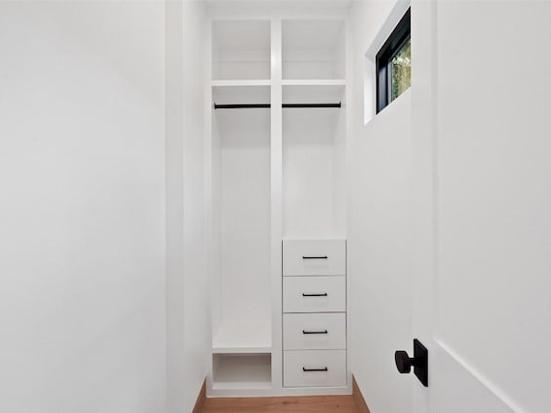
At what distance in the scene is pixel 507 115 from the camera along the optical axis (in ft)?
1.64

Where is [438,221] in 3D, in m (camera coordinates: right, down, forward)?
(0.31, 0.03, 0.71)

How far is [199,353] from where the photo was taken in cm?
221

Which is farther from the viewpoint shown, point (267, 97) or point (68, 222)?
point (267, 97)

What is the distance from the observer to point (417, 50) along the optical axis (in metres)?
0.80

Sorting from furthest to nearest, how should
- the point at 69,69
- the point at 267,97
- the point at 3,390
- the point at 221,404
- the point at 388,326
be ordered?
the point at 267,97 > the point at 221,404 > the point at 388,326 > the point at 69,69 > the point at 3,390

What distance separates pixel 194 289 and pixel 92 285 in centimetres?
103

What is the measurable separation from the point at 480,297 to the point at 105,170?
1.04 m

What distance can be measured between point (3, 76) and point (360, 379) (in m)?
2.23

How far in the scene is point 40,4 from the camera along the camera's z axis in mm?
826

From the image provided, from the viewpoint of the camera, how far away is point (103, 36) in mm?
1104

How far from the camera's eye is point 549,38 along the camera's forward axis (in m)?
0.43

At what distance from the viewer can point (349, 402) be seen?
236 centimetres

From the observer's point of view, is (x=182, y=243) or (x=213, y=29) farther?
(x=213, y=29)

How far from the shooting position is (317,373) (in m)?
2.46

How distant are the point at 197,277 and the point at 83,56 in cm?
141

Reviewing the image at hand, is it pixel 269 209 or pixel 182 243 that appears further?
pixel 269 209

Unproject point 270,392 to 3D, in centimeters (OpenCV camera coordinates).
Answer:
(-3, 122, 244)

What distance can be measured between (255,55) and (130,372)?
94.8 inches

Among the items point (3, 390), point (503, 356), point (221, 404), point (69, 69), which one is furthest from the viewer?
point (221, 404)

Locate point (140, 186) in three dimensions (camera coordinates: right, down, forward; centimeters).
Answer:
(-53, -8, 145)

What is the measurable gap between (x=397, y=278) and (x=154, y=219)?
1.06 metres

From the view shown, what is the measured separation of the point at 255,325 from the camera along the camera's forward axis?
2.81 m
